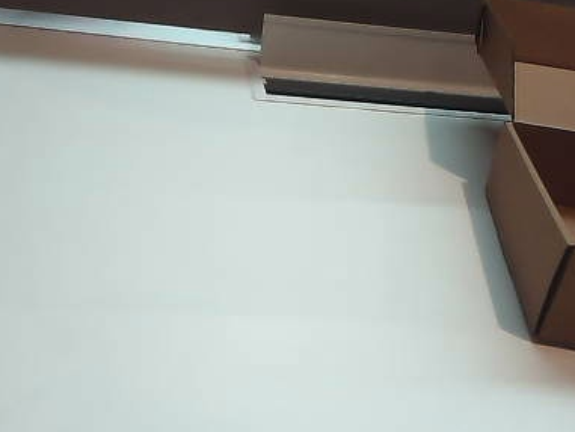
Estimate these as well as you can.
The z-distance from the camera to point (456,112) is 703 mm.
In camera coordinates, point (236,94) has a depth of 666 mm.
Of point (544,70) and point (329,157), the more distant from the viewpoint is point (544,70).
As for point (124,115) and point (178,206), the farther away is point (124,115).
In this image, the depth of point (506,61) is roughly 567 mm.
